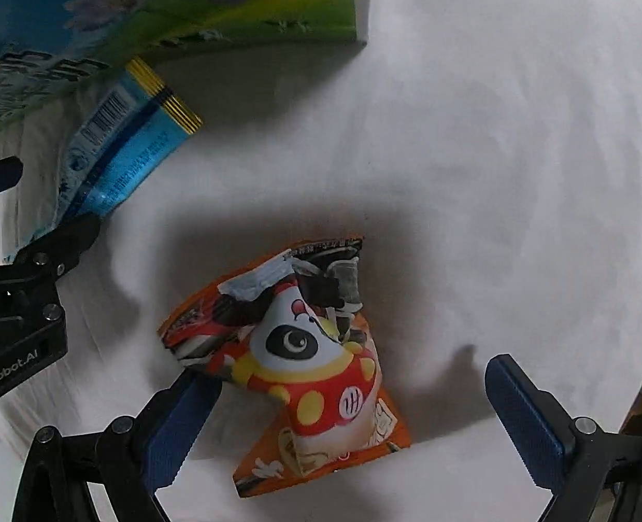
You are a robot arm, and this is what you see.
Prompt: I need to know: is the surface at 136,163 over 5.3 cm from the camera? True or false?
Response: true

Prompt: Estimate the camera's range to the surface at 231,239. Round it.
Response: The depth is 13 cm.

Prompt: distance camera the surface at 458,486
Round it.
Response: Somewhere near 15 cm.

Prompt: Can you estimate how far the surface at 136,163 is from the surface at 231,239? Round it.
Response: 6 cm

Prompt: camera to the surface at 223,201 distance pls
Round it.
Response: 13 cm, roughly.

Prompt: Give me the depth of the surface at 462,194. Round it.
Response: 12 cm.

